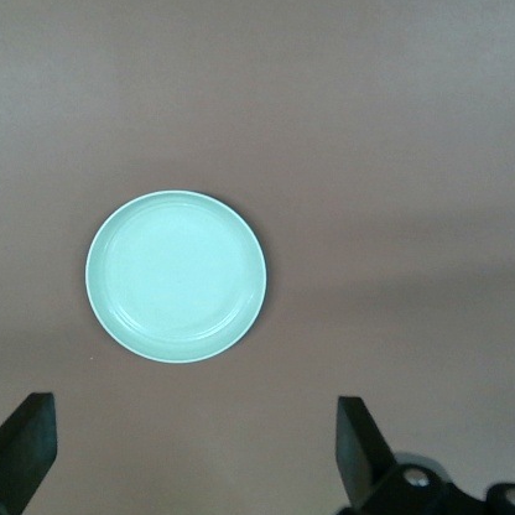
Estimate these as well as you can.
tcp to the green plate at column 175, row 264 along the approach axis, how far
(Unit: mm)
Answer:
383 millimetres
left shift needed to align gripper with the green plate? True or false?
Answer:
true
